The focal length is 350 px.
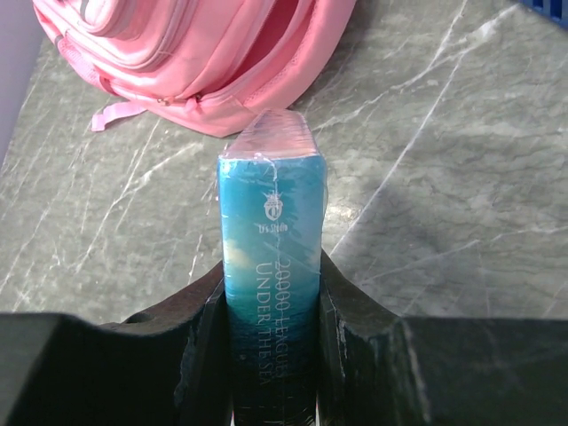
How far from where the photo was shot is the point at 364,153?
305 millimetres

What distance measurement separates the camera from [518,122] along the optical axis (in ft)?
0.831

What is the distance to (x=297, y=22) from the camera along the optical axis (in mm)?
286

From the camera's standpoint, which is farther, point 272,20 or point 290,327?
point 272,20

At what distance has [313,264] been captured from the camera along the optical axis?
0.299ft

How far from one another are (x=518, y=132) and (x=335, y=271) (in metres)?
0.220

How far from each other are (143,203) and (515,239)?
385mm

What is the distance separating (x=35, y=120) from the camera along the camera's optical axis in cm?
59.6

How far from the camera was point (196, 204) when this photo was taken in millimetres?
384

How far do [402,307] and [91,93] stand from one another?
533 mm

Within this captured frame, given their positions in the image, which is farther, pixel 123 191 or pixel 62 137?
pixel 62 137

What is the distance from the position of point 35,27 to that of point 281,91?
634 millimetres

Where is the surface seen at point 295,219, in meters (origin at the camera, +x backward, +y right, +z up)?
(-0.084, 0.001, -0.002)

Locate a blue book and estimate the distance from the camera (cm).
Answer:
[270, 231], 8.4 cm

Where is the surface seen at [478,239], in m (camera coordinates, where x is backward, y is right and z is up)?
(-0.251, 0.136, -0.020)

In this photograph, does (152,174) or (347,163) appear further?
(152,174)

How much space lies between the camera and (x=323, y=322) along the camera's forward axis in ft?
0.236

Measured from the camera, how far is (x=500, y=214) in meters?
0.248
